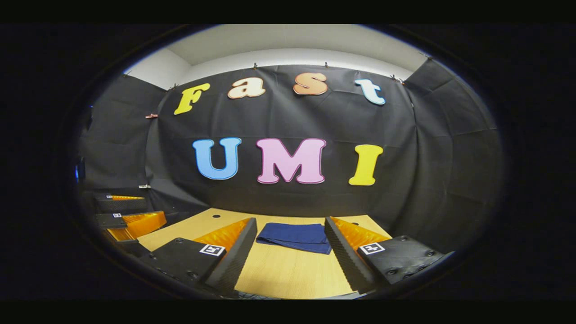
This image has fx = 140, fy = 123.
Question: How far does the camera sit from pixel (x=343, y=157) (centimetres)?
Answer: About 66.3 centimetres.

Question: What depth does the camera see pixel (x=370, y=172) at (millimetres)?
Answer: About 666 millimetres.

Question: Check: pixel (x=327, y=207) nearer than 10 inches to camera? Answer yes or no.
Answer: No.

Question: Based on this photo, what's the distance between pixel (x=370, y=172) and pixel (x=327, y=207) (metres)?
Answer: About 0.346 metres.

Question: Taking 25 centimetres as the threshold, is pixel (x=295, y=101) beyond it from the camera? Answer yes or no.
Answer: Yes.

